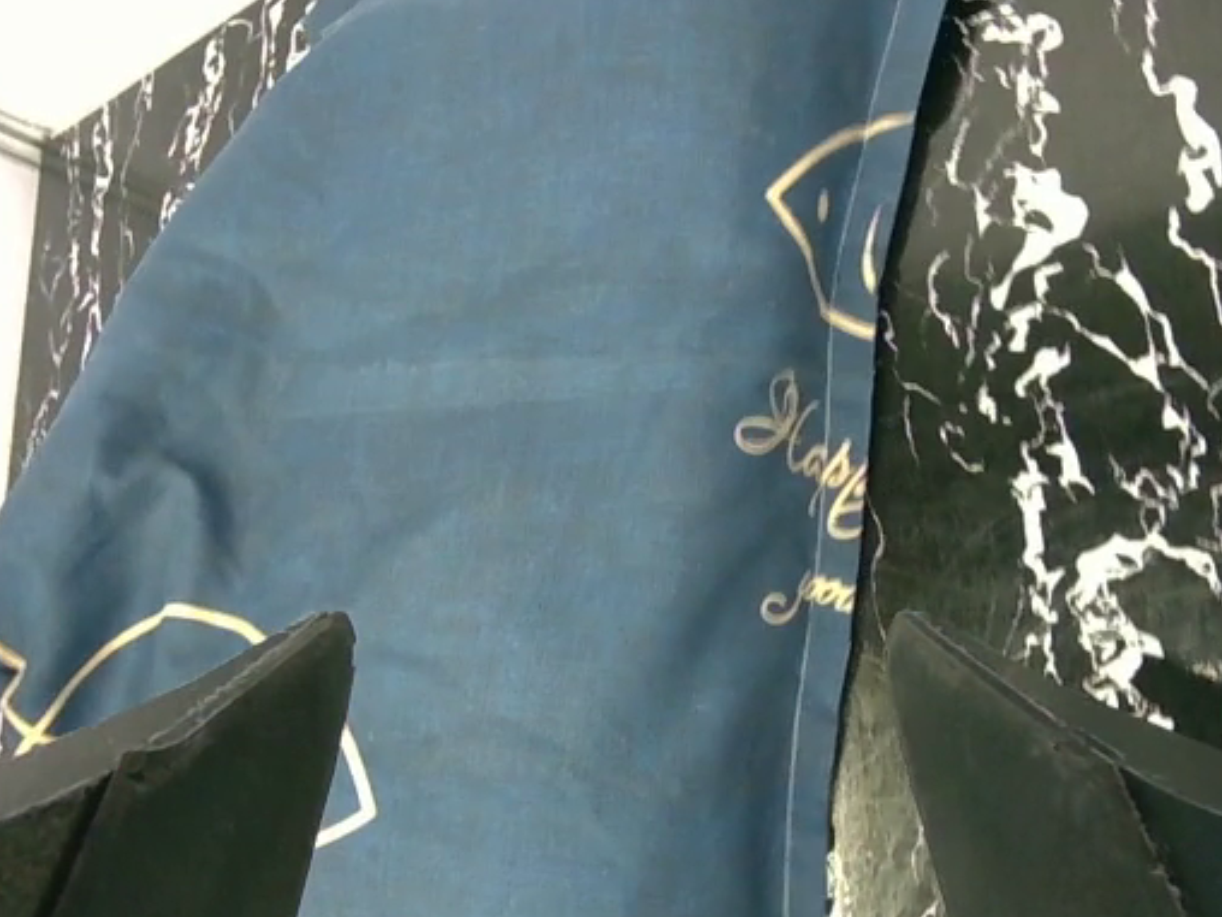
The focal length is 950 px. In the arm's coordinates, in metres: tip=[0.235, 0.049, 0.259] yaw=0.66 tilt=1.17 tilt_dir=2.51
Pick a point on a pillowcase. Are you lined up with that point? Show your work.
Pillowcase: pixel (499, 398)
Spot straight below the gripper: (987, 675)
Offset right in the picture: about -0.155 m
Offset up in the picture: about 0.110 m
Picture right, in the arm's axes = (cos(yaw), sin(yaw)) = (cos(0.66), sin(0.66)) = (0.790, 0.613)
Picture up, in the arm's axes = (-sin(yaw), cos(yaw)) = (-0.613, 0.790)
Move = offset right * picture right + offset up * picture up = -0.155 * (0.790, 0.613) + 0.110 * (-0.613, 0.790) = (-0.190, -0.008) m
Target = tip + move = (0.235, 0.049) + (-0.190, -0.008) = (0.045, 0.041) m
Length of the move = sqrt((-0.190)^2 + (-0.008)^2) = 0.190 m
Lined up (within 0.02 m)? 0.190 >= 0.02, so no
